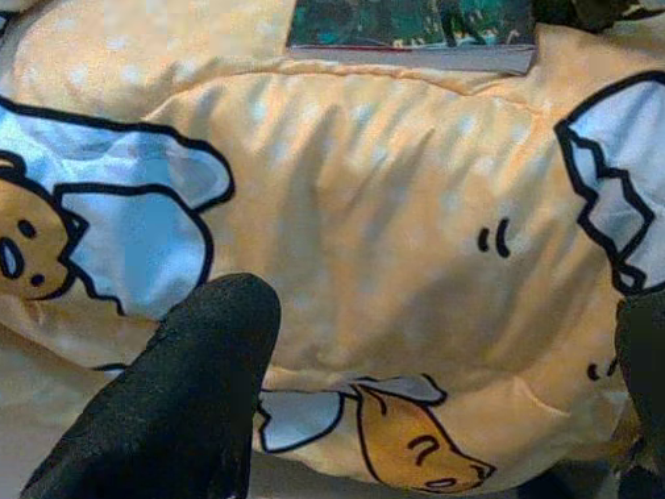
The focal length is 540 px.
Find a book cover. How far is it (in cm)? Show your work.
Pixel: (415, 8)
Endpoints: (295, 11), (530, 11)
Span in the image = 530 - 295 = 235 px
Real span ≈ 13.7 cm
Depth = focal length · real span / span in the image = 540 · 13.7 / 235 = 31.5 cm
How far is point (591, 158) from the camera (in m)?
0.28
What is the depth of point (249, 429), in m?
0.09
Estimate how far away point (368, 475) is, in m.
0.52
